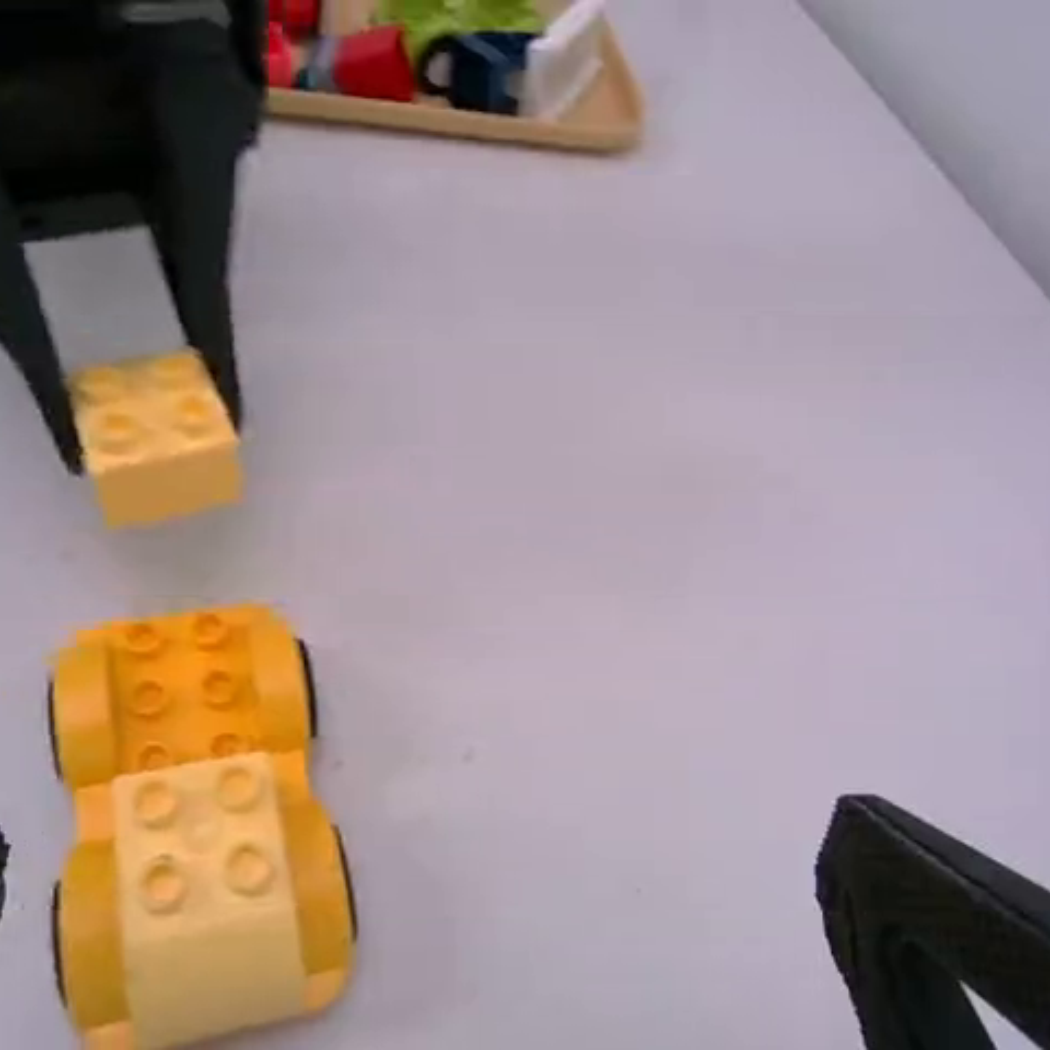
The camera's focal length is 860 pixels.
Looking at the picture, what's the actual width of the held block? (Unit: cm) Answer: My estimate is 3.1 centimeters.
